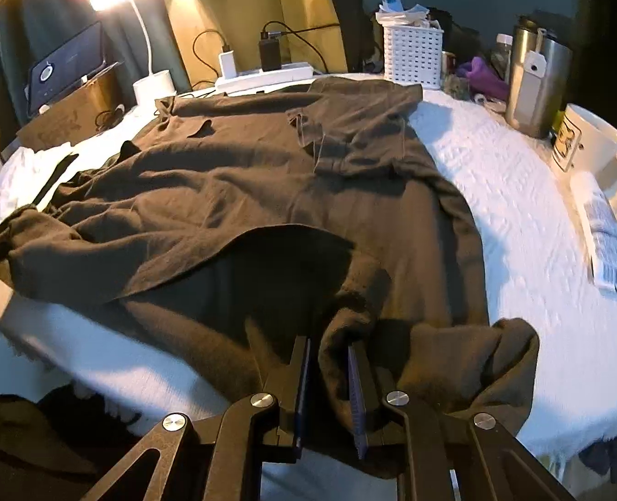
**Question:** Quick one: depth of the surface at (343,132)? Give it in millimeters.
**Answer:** The surface at (343,132) sits about 265 millimeters away.

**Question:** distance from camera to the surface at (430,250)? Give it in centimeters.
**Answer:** Looks like 15.6 centimeters.

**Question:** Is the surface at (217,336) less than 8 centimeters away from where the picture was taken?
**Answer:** No.

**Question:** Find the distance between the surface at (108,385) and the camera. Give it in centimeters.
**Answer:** Around 12.7 centimeters.

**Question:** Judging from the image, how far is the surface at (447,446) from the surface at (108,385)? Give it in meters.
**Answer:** Estimated: 0.181 meters.

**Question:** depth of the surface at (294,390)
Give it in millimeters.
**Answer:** 77 millimeters, roughly.

